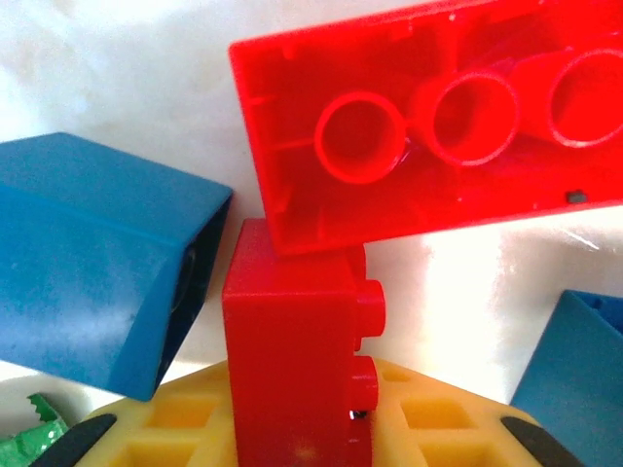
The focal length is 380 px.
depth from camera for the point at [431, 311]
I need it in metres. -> 0.091 m
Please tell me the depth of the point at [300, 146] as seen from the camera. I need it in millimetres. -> 61 mm
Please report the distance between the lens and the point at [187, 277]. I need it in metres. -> 0.066 m
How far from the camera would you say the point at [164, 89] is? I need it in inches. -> 3.0 in
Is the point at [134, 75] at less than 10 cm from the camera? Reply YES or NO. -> YES
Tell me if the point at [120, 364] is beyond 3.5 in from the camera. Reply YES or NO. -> NO
